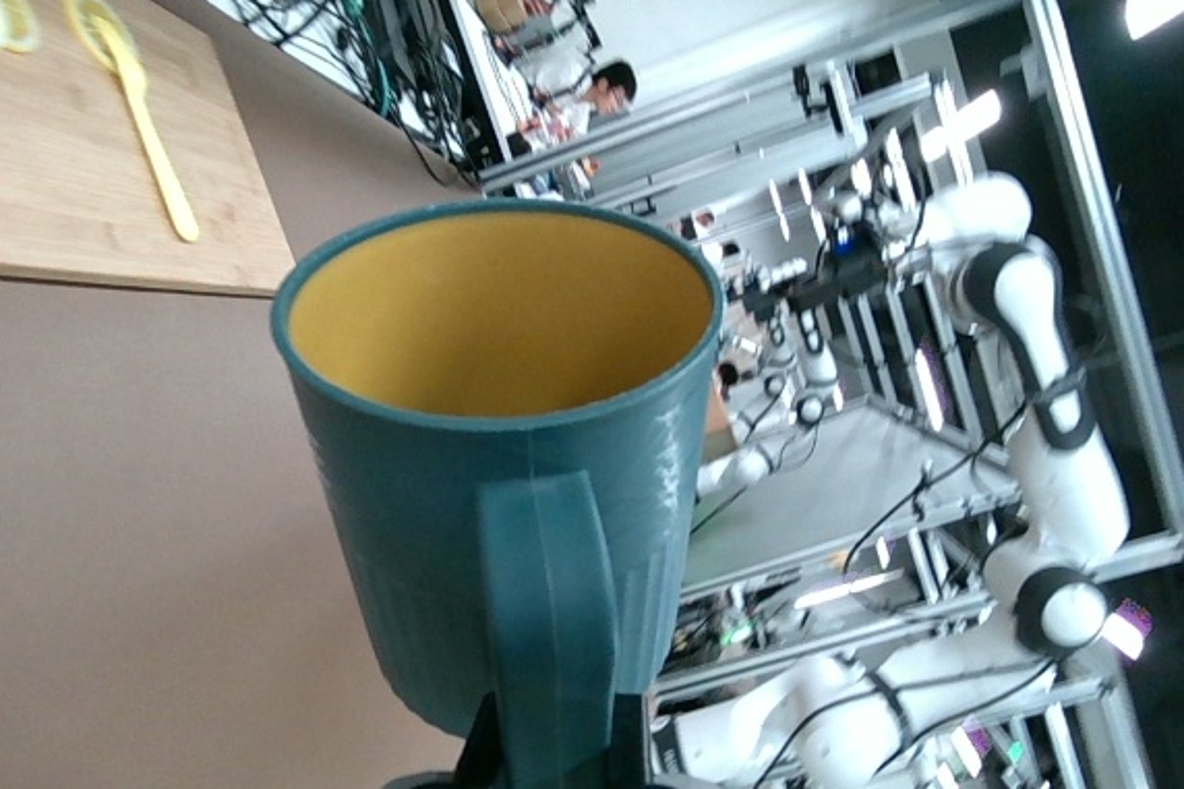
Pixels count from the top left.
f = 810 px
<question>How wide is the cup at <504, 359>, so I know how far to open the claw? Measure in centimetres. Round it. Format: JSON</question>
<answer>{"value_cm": 6}</answer>
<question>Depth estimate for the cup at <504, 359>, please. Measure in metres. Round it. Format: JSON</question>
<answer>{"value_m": 0.19}</answer>
